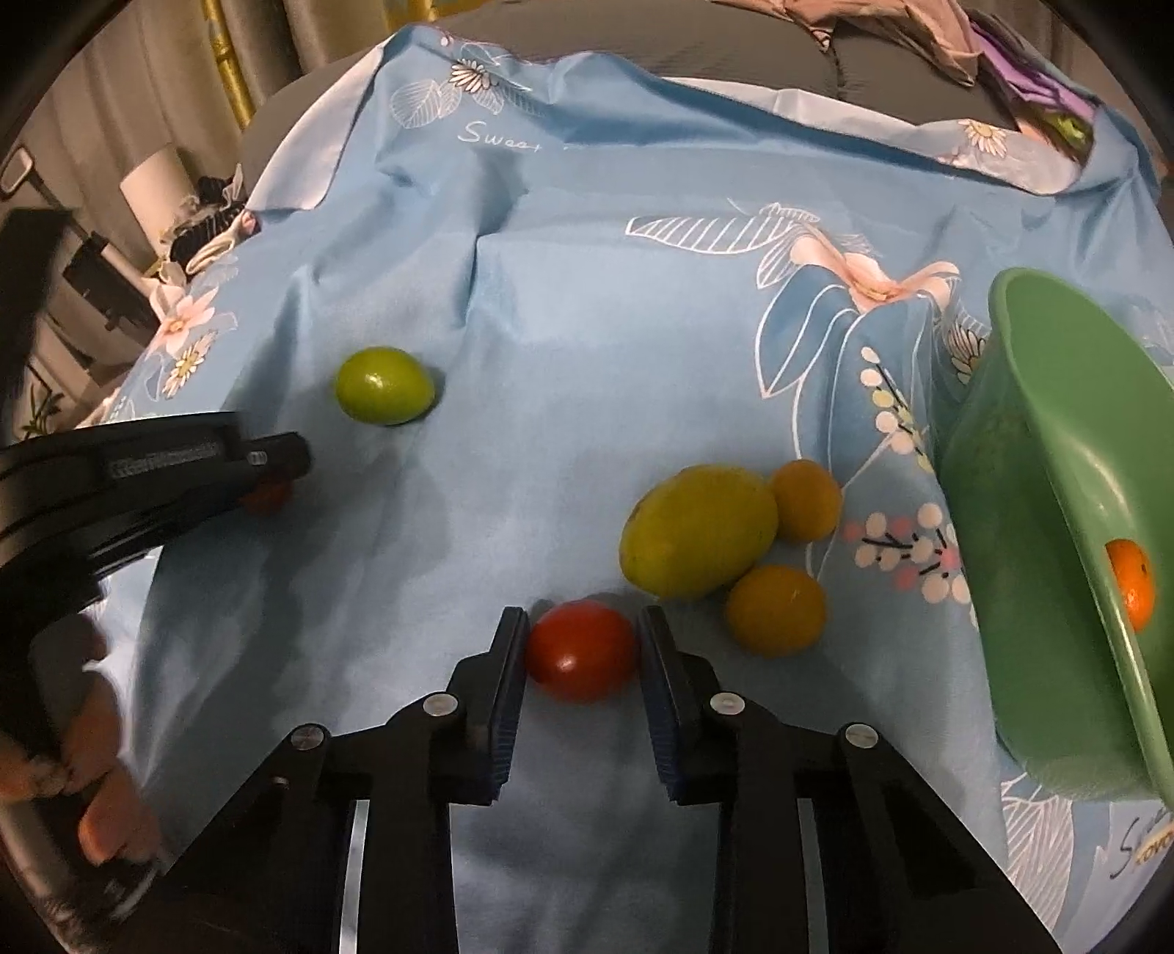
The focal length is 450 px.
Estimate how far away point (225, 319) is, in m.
0.264
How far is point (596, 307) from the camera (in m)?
0.190
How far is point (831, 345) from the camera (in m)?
0.144
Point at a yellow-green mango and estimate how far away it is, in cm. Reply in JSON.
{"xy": [696, 541], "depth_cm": 10.9}
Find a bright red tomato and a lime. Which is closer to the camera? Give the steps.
Bright red tomato: at (581, 650), depth ~ 10.2 cm
Lime: at (384, 395), depth ~ 16.2 cm
Comparison: 10.2 < 16.2
Closer: bright red tomato
